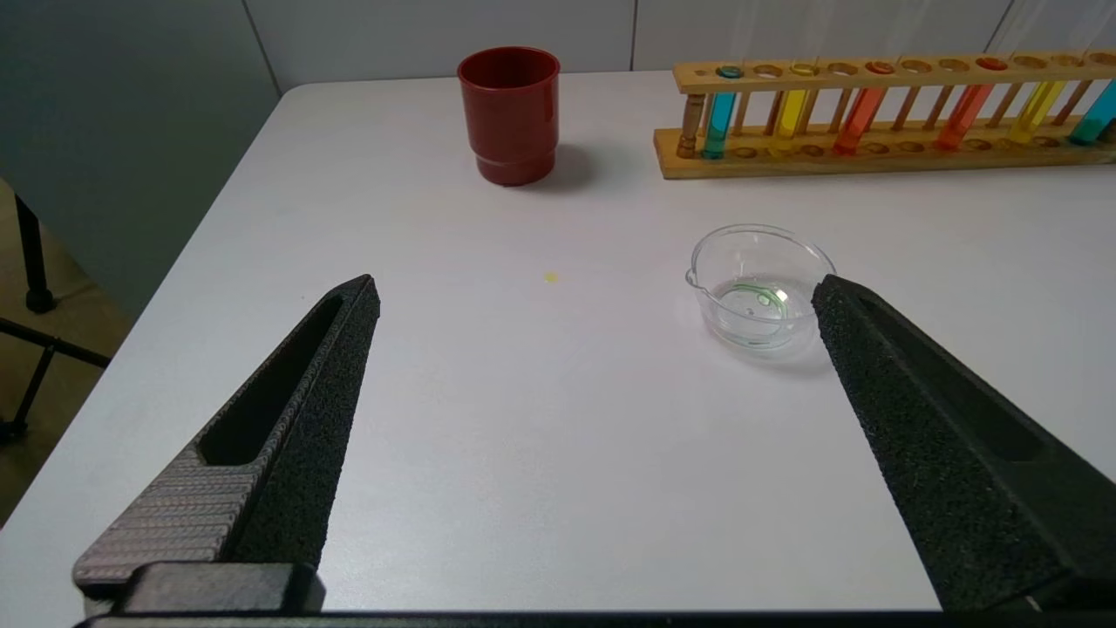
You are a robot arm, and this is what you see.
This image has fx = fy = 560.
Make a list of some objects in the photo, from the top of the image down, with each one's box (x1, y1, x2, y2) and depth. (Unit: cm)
test tube: [833, 0, 930, 155]; 45.3 cm
test tube: [1008, 0, 1116, 144]; 45.2 cm
test tube: [935, 0, 1045, 151]; 62.6 cm
test tube: [775, 0, 834, 150]; 49.8 cm
test tube: [702, 0, 758, 160]; 45.3 cm
red plastic cup: [457, 47, 560, 186]; 42.2 cm
wooden test tube rack: [654, 50, 1116, 179]; 48.9 cm
black chair: [0, 195, 110, 441]; 144.5 cm
clear glass bowl: [685, 224, 835, 350]; 38.9 cm

